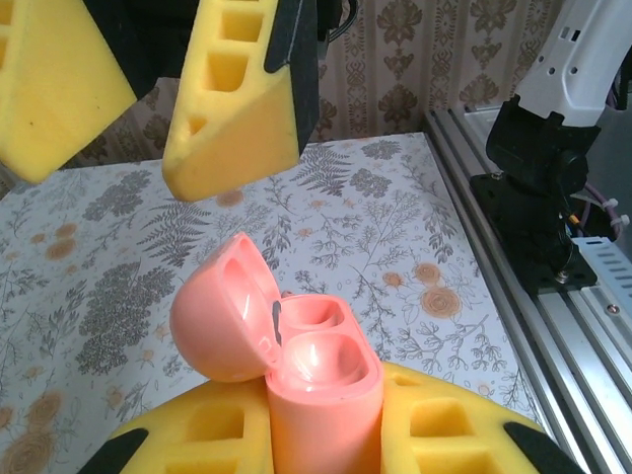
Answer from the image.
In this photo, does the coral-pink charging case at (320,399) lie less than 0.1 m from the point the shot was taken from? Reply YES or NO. YES
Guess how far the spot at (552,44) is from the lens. About 0.333 m.
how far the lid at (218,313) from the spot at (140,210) Best guess: 0.580 m.
